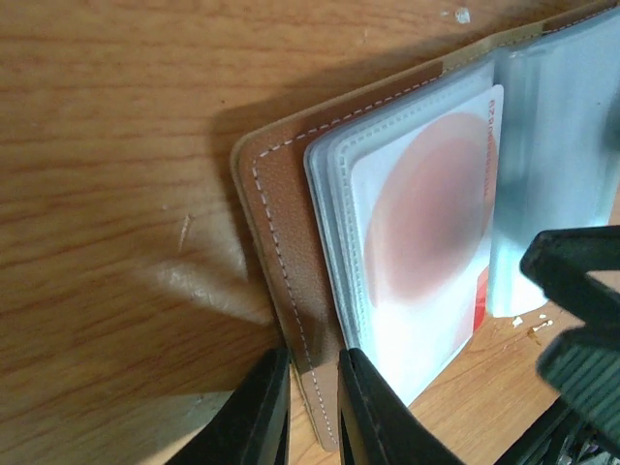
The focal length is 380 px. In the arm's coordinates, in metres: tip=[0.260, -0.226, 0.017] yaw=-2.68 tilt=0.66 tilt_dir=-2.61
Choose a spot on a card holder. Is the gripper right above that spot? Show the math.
Card holder: at (274, 188)
Spot straight below the gripper: (309, 370)
Gap right in the image ≈ -0.009 m
Gap up in the image ≈ 0.049 m
Image right, in the arm's axes = (cos(yaw), sin(yaw)) = (cos(-2.68), sin(-2.68)) = (-0.895, -0.445)
Image up, in the arm's axes = (-sin(yaw), cos(yaw)) = (0.445, -0.895)
Move = gap right × image right + gap up × image up = -0.009 × (-0.895, -0.445) + 0.049 × (0.445, -0.895) = (0.030, -0.040) m
Goal = tip + move = (0.260, -0.226) + (0.030, -0.040) = (0.290, -0.266) m
Length of the move = √(0.030² + (-0.040)²) = 0.050 m
Lined up (within 0.02 m)? 0.050 ≥ 0.02, so no
